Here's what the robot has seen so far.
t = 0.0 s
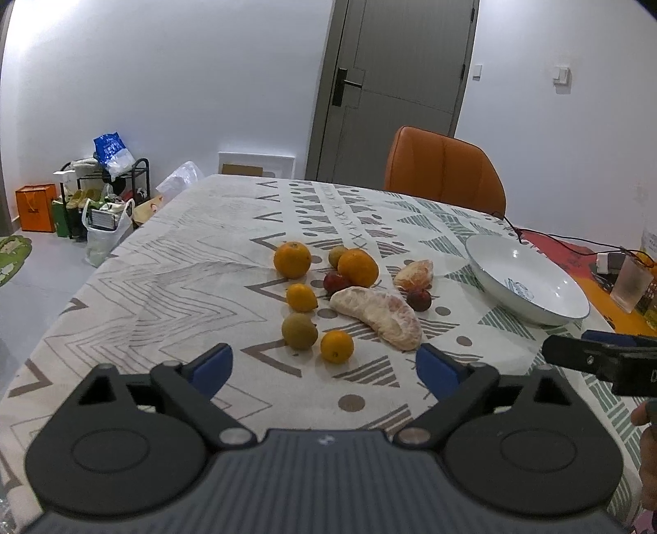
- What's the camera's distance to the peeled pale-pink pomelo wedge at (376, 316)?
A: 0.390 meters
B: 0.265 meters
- B
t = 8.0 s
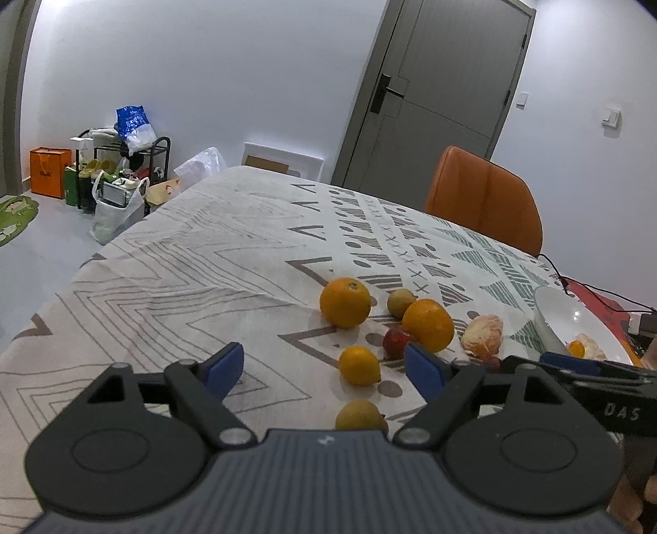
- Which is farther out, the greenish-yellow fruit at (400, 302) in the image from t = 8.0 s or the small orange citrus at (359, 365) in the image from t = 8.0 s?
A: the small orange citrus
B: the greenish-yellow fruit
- B
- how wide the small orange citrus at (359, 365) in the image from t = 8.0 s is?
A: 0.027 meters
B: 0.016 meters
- A
